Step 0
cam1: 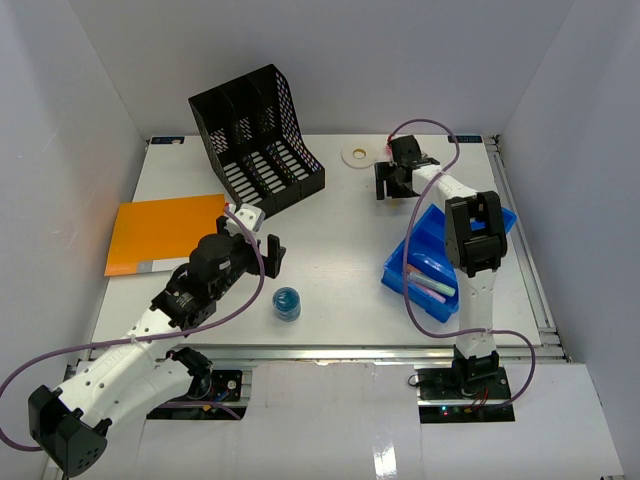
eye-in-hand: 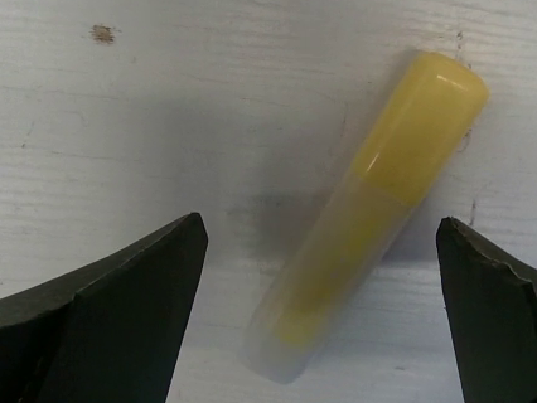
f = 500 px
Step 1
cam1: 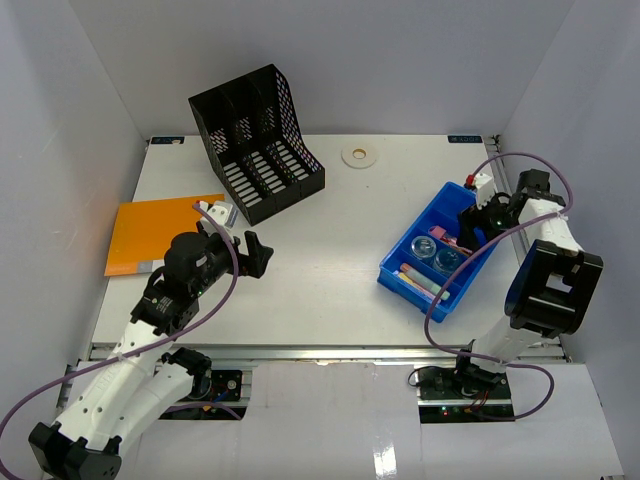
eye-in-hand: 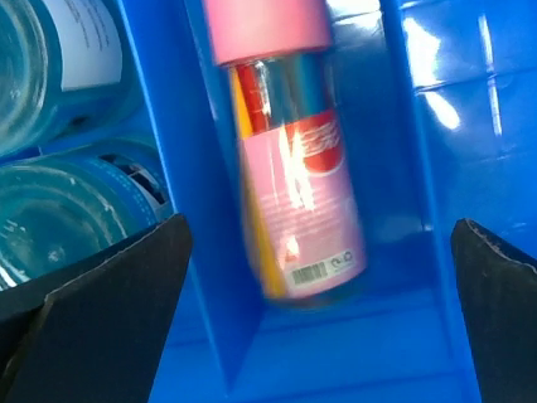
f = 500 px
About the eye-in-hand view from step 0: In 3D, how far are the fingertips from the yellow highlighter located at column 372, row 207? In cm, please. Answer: About 1.8 cm.
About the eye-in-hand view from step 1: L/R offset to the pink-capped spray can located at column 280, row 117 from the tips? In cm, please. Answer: My estimate is 1.5 cm to the left.
